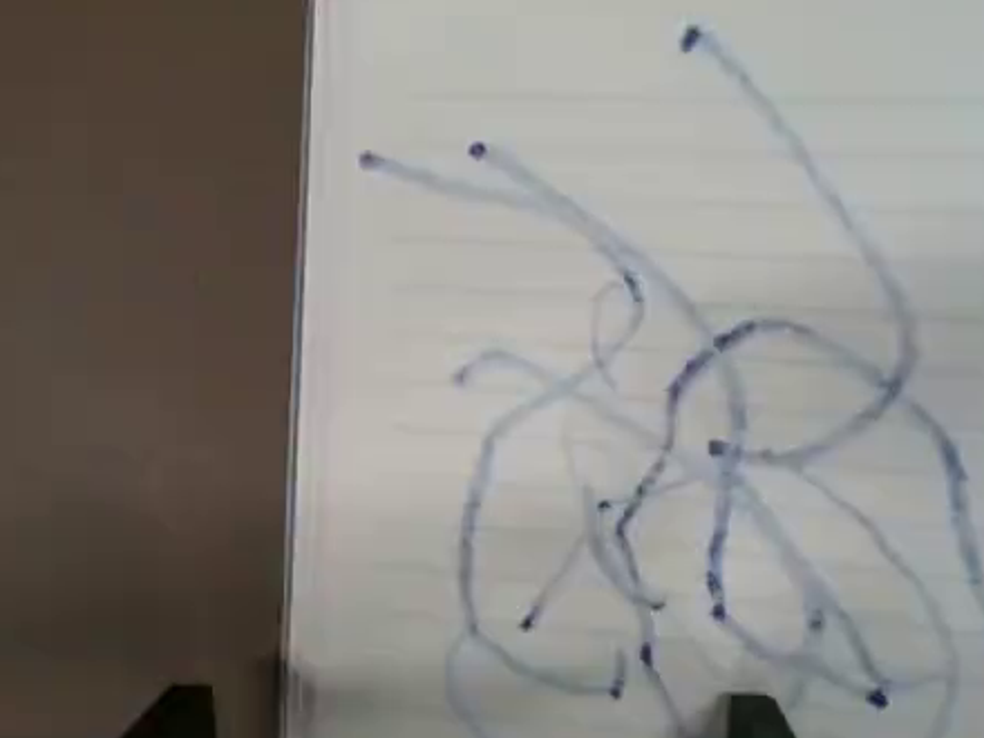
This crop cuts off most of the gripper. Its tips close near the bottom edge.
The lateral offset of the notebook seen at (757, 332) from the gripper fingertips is 4.6cm right.
